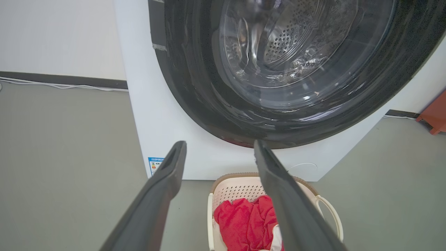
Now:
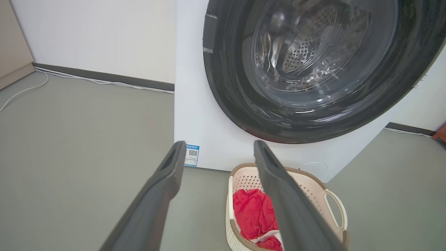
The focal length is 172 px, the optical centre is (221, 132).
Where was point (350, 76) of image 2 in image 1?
[339, 67]
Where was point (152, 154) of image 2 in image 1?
[123, 168]
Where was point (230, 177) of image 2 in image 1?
[210, 194]
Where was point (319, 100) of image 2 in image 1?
[305, 98]
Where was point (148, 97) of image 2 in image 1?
[119, 100]
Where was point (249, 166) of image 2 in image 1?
[233, 176]
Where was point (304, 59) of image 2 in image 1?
[286, 48]
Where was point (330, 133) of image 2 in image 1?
[320, 133]
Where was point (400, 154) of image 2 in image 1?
[386, 142]
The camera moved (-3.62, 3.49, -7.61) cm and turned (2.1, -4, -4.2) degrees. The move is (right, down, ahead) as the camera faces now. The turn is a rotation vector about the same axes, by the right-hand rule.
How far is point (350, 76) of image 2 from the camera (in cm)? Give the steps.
In image 1: (339, 67)
Lens distortion: small
With the camera's turn undone = (339, 67) rotated by (-2.1, 4, 4.2) degrees = (360, 80)
Shift in x = 360 - 350 = 10 px
Pixels from centre = 360 - 221 = 139 px
Depth = (focal length * move right - pixels from centre * move ahead) / shift = (172 * (-3.62) - 139 * (-7.61)) / 10 = (-622.64 - (-1057.79)) / 10 = 435.15 / 10 = 43.5 cm
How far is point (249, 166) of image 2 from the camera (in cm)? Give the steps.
In image 1: (233, 176)
Lens distortion: small
With the camera's turn undone = (233, 176) rotated by (-2.1, 4, 4.2) degrees = (242, 184)
Shift in y = 184 - 166 = 18 px
Pixels from centre = 184 - 132 = 52 px
Depth = (focal length * move down - pixels from centre * move ahead) / shift = (172 * 3.49 - 52 * (-7.61)) / 18 = (600.28 - (-395.72)) / 18 = 996 / 18 = 55.3 cm
